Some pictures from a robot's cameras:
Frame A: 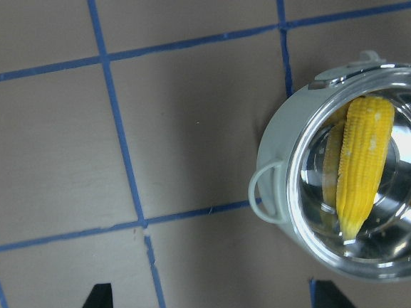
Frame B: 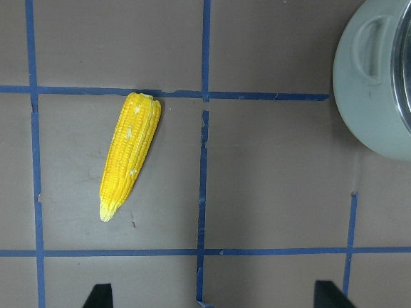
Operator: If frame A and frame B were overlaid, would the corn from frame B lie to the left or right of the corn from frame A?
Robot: left
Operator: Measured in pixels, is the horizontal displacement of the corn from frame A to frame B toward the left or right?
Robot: left
